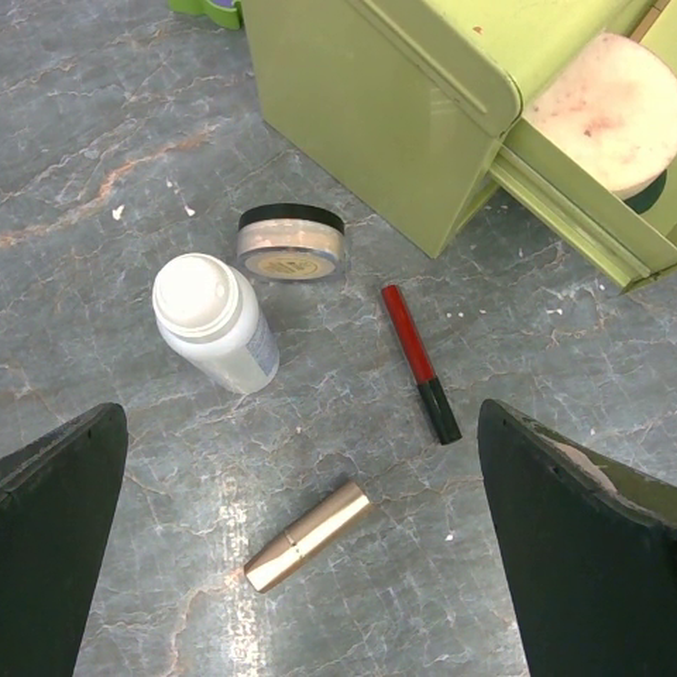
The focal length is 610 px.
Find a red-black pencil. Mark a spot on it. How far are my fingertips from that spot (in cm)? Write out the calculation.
Where the fingertips would meet: pixel (299, 416), depth ≈ 14.9 cm
Red-black pencil: pixel (421, 364), depth ≈ 36.0 cm
Ahead = object depth − fingertip depth = 36.0 − 14.9 = 21.1 cm
Right of the fingertips ≈ 6.9 cm
Down from the fingertips ≈ -0.4 cm
Straight-line distance = √(ahead² + right² + down²) = √(21.1² + 6.9² + (-0.4)²) = 22.2 cm
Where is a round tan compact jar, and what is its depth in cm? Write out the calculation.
Position in the image: (291, 240)
Opposite edges: (236, 242), (346, 242)
Size in the image = 346 − 236 = 110 px
Actual size ≈ 6.1 cm
Depth = focal length × actual size ÷ size in the image = 610 × 6.1 ÷ 110 = 33.8 cm
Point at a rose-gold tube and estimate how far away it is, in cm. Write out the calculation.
Position in the image: (309, 536)
Opposite edges: (250, 583), (362, 491)
Size in the image = √((362 − 250)² + (583 − 491)²) = 145 px
Actual size ≈ 8.0 cm
Depth = focal length × actual size ÷ size in the image = 610 × 8.0 ÷ 145 = 33.7 cm
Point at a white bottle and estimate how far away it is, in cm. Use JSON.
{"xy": [213, 322], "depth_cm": 23.4}
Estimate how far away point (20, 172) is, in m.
0.407
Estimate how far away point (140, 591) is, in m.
0.350
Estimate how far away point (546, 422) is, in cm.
36.2
